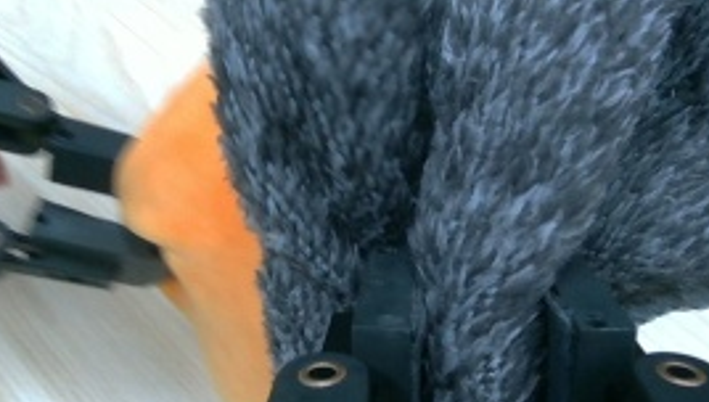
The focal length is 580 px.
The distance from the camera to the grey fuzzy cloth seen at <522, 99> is 0.08 metres.
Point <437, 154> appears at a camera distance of 0.08 metres.
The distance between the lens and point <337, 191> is 0.09 metres.
